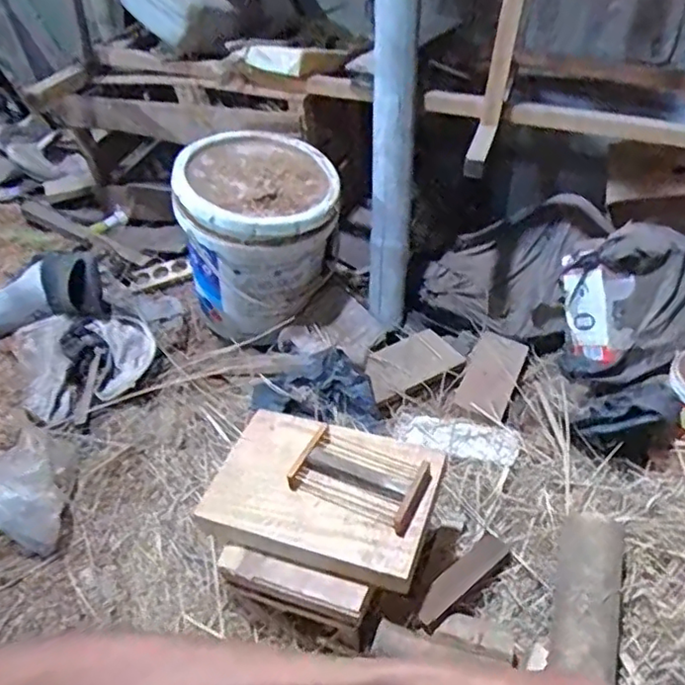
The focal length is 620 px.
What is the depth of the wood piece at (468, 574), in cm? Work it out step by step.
Edge pixels: (417, 618), (502, 541)
Real size ≈ 16.1 cm
Size in pixels = sqrt((502 - 417)^2 + (618 - 541)^2) = 115 px
Distance = focal length * real size / size in pixels = 620 * 16.1 / 115 = 86.8 cm
